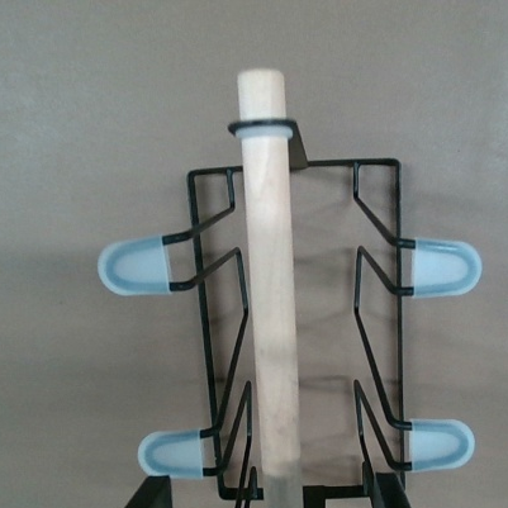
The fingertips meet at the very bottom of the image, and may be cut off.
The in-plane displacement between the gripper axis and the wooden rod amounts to 1mm left and 122mm up.
